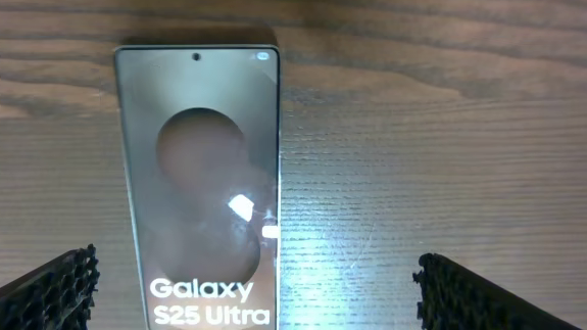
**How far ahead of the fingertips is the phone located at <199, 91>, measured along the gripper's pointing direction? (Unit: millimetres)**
80

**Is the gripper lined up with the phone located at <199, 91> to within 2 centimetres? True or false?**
False

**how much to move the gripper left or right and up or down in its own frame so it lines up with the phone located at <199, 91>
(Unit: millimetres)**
30 to the left and 31 up

